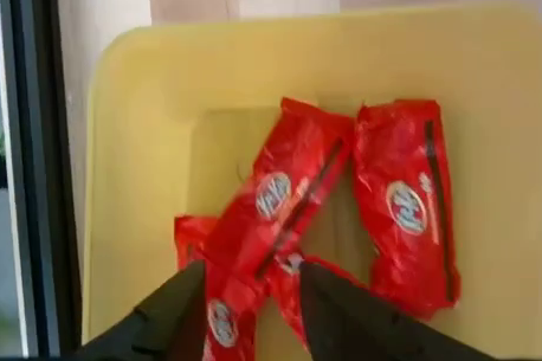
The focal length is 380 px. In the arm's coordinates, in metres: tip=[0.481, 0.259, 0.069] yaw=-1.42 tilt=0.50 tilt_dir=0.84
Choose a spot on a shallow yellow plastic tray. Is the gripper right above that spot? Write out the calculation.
Shallow yellow plastic tray: at (194, 81)
Spot straight below the gripper: (280, 264)
Offset right in the image ≈ -0.028 m
Offset up in the image ≈ 0.068 m
Image right, in the arm's axes = (cos(yaw), sin(yaw)) = (cos(-1.42), sin(-1.42)) = (0.150, -0.989)
Image up, in the arm's axes = (-sin(yaw), cos(yaw)) = (0.989, 0.150)
Move = offset right × image right + offset up × image up = -0.028 × (0.150, -0.989) + 0.068 × (0.989, 0.150) = (0.063, 0.038) m
New position = tip + move = (0.481, 0.259) + (0.063, 0.038) = (0.544, 0.297) m
Distance to move = √(0.063² + 0.038²) = 0.074 m
Lined up (within 0.02 m)? 0.074 ≥ 0.02, so no
